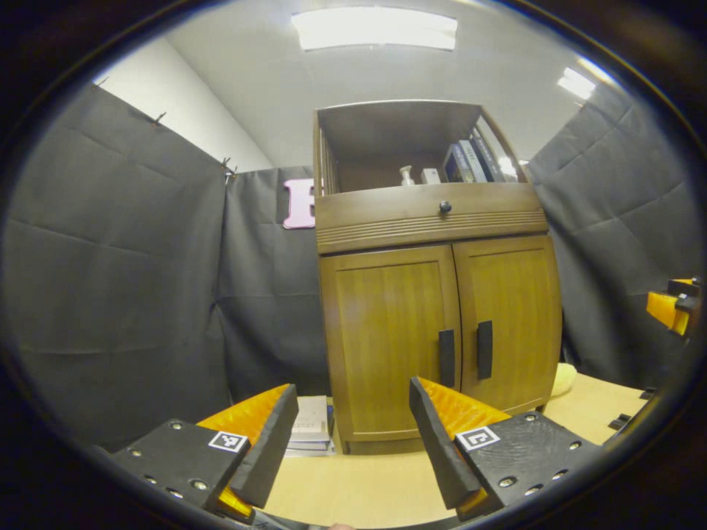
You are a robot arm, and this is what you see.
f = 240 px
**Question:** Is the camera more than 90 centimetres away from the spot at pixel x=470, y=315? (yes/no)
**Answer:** no

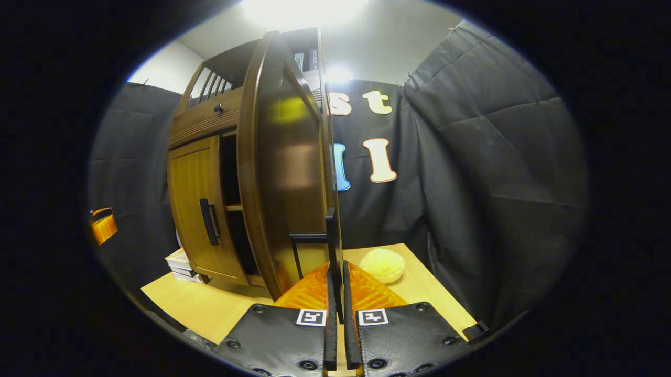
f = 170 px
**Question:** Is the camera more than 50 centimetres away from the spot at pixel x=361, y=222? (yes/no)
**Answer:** yes

